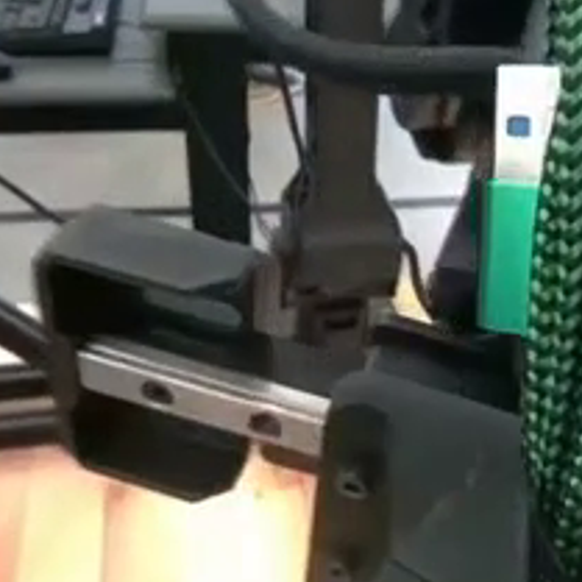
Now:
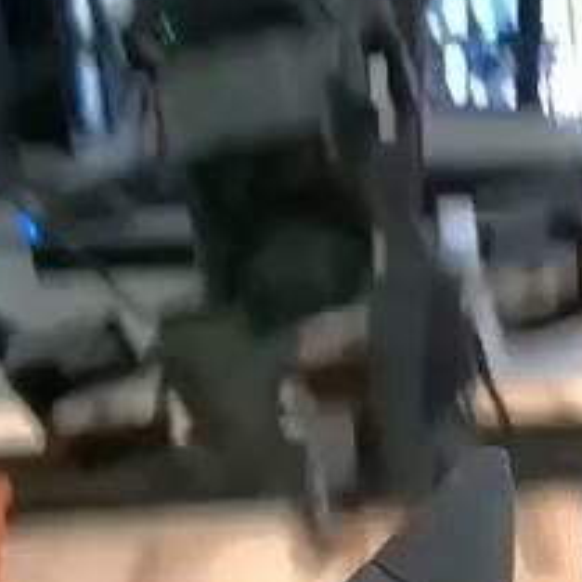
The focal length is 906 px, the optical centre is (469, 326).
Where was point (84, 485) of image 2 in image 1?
[43, 418]
